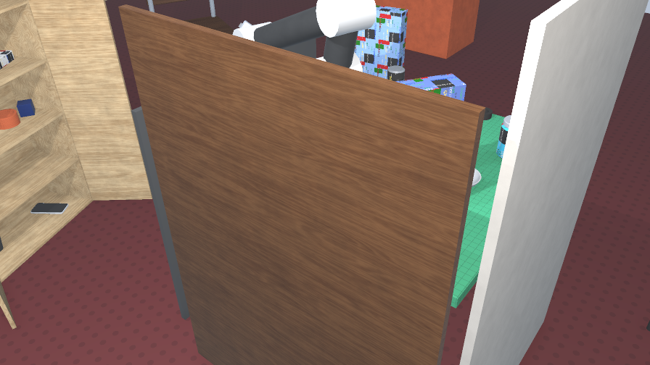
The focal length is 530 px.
Which object lies further away from the lens, the point at (447,209) or the point at (593,340)? -> The point at (593,340) is further away.
Checking: how far is the point at (217,37) from the point at (447,209)? (in m) A rough figure will do. -> My estimate is 0.5 metres.
From where the camera stands, is the point at (366,69) or the point at (340,17) closer? -> The point at (340,17).
Give me the depth of the point at (338,9). (in m) A rough figure will do. -> It's roughly 1.3 metres from the lens.
Say whether the point at (503,137) sits closer to the lens than the point at (217,37) does. Reply YES or NO. -> NO
Find the real distance, not the image one, between the point at (593,340) and the point at (338,9). (in m) A rough figure will do. -> 1.4 metres or so.
